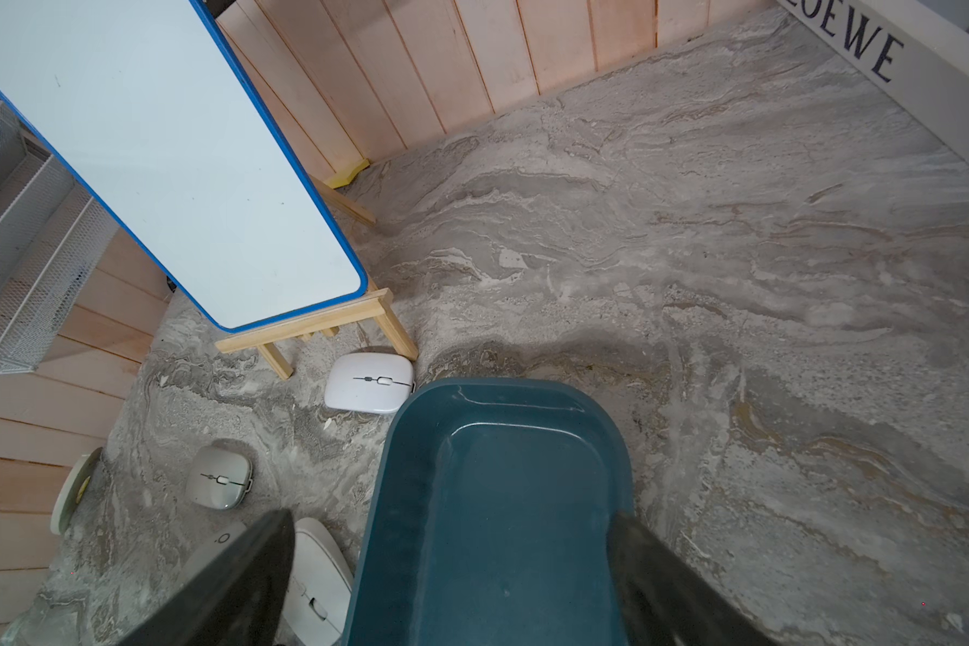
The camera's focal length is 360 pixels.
If a waterline drawn on the image rose steadily from its bottom edge, which of the white mouse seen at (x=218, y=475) or the wooden easel would it reach last?
A. the white mouse B. the wooden easel

B

Numbering them 1 and 2 from the left in this photo, which gets number 1, the wooden easel or the white mouse?
A. the wooden easel B. the white mouse

B

In OpenGL-style texture coordinates with v = 0 at the bottom of the image, which has the smaller v, the wooden easel or the white mouse?
A. the white mouse B. the wooden easel

A

Would the white mouse get closer to the centre if the camera's view shifted left?
A. yes B. no

A

